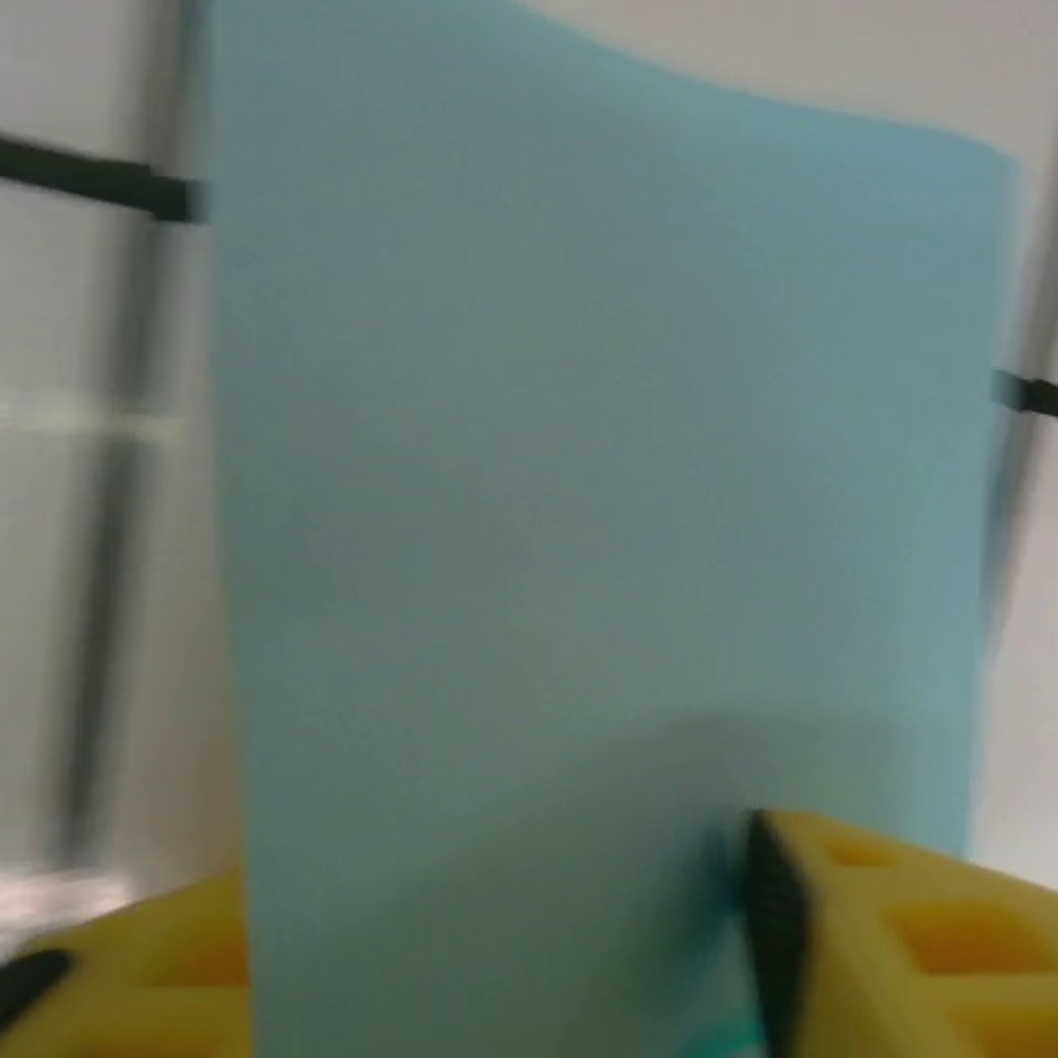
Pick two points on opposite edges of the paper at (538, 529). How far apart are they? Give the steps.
Actual span ≈ 8.8 cm
Edges: (223, 529), (981, 529)
Span in pixels = 981 − 223 = 758 px
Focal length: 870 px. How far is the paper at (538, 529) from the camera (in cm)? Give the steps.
Depth = focal length × actual span ÷ span in pixels = 870 × 8.8 ÷ 758 = 10.1 cm
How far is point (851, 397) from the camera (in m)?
0.10
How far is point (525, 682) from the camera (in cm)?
9.4
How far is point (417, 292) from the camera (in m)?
0.09
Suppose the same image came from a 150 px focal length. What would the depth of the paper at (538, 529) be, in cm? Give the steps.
Depth = focal length × actual span ÷ span in pixels = 150 × 8.8 ÷ 758 = 1.7 cm
